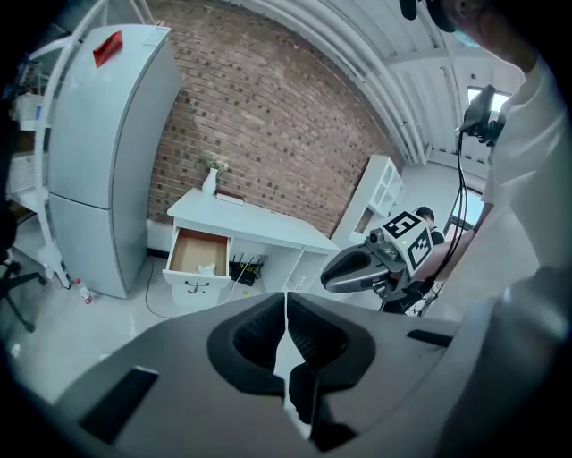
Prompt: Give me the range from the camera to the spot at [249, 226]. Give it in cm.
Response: Maybe 87.3 centimetres.

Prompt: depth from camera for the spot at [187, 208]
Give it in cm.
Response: Looks like 67.9 centimetres.

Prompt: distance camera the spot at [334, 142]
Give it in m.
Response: Roughly 1.472 metres.

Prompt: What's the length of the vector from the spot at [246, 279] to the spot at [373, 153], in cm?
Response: approx 260.7 centimetres

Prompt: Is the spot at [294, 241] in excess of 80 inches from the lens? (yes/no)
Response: No

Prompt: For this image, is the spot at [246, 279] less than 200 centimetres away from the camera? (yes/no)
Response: Yes

